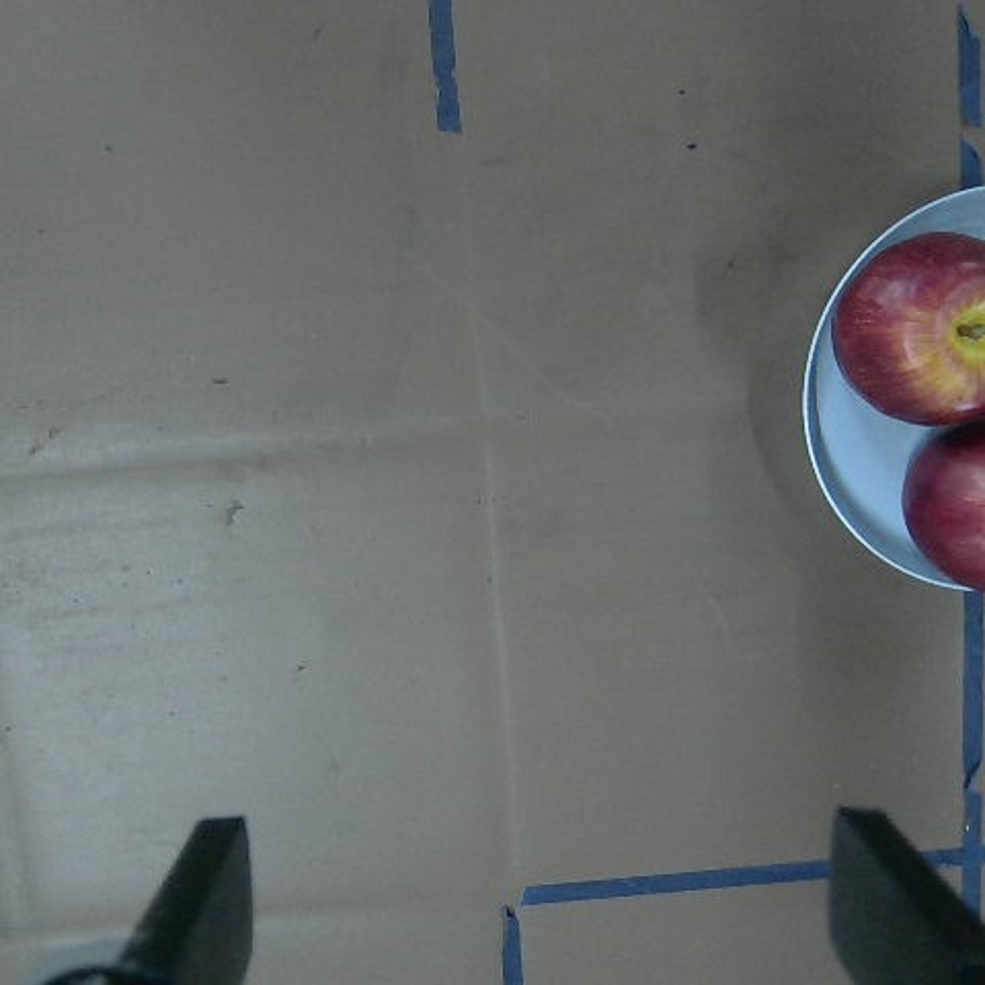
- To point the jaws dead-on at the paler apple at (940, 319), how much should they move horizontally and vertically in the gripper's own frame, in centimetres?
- You'd go 17.1 cm to the right and 10.4 cm up.
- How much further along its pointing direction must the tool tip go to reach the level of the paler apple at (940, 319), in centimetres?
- It's 22.2 cm.
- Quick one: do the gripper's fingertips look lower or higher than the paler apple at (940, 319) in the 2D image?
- In the 2D image, the gripper's fingertips appear lower than the paler apple at (940, 319).
